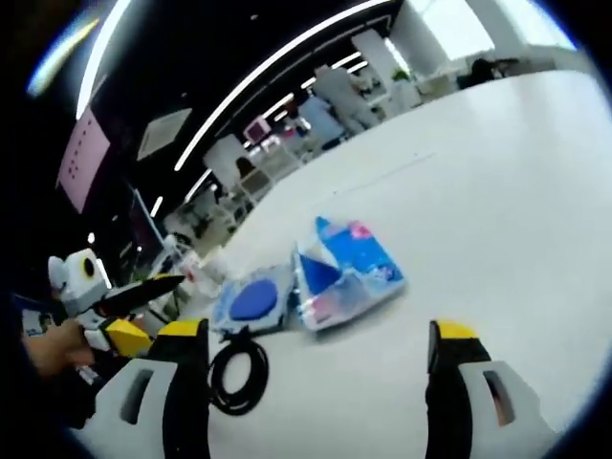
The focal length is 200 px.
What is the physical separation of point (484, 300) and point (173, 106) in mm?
3611

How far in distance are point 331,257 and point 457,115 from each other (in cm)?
55.9

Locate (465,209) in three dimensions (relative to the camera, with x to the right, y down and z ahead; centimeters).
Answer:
(17.0, -2.7, 18.5)

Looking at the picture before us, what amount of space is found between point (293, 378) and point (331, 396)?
0.049 meters

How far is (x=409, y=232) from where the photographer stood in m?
0.221

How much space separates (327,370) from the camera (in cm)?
15.0

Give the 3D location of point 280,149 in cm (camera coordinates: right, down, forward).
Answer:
(-44.4, -106.2, 238.6)

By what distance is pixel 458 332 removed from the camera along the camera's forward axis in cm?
7.9

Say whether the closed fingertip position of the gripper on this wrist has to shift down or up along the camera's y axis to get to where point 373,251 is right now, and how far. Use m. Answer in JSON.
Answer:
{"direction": "up", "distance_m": 0.036}

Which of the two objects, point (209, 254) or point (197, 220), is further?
point (197, 220)

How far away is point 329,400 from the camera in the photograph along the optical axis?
0.124 metres

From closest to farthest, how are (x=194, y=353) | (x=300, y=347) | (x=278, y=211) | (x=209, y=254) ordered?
(x=194, y=353)
(x=300, y=347)
(x=209, y=254)
(x=278, y=211)

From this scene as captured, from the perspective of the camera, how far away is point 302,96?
2.190 metres

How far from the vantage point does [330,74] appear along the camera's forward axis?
1915mm

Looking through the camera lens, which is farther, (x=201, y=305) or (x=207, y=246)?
(x=207, y=246)

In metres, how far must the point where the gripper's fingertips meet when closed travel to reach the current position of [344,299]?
0.039

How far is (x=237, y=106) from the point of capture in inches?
175.95

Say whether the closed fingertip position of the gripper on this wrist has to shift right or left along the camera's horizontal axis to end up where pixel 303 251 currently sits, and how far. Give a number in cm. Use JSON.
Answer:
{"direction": "left", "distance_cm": 2.4}

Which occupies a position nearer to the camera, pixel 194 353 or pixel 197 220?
pixel 194 353

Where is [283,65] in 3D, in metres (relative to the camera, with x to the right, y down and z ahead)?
(-0.818, -4.252, 3.776)

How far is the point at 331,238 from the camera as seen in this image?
243 millimetres

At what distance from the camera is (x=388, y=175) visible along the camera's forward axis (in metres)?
0.365

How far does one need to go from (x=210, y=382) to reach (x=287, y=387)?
132 millimetres

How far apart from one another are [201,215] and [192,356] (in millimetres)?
5419

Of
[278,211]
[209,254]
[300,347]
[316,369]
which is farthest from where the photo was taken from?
[278,211]

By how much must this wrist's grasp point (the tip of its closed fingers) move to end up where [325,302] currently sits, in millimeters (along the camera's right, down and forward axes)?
(-3, 2, 36)

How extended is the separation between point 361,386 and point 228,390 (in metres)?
0.175
